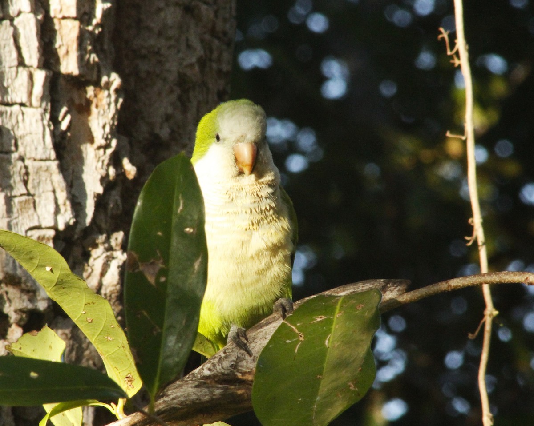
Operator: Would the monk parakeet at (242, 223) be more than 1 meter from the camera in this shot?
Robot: No.
